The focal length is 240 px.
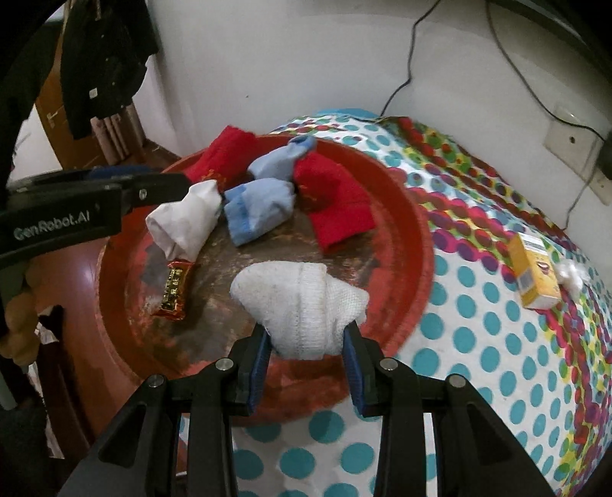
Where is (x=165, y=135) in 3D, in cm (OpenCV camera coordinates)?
(-103.0, -91.7, 132.8)

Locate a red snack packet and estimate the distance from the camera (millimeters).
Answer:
(174, 293), 170 millimeters

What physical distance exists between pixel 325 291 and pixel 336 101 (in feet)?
1.55

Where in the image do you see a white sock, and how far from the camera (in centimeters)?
(302, 302), 10.2 centimeters

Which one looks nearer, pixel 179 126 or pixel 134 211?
pixel 134 211

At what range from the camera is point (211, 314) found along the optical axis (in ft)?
0.59

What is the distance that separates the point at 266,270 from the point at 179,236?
0.378 ft

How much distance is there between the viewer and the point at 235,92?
23.38 inches

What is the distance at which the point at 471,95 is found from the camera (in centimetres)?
23.1

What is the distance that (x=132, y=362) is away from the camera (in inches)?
4.95

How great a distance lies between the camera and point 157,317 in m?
0.18

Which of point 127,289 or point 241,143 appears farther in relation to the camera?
point 241,143

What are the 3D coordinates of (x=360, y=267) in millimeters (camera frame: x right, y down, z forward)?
(49, 7, 203)

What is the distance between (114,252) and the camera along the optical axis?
0.19 meters

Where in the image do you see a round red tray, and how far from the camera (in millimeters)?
(415, 214), 191 millimeters

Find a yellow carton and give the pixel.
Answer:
[534, 273]

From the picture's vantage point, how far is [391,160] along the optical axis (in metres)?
0.29

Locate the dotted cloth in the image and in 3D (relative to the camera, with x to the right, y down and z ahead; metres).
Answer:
(478,325), at (0.155, 0.059, 0.163)

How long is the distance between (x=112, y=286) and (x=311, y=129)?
13.34 inches

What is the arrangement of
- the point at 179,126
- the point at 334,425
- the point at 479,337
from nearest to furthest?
1. the point at 334,425
2. the point at 479,337
3. the point at 179,126

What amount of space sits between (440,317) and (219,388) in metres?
0.18

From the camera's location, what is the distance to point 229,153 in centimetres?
23.1
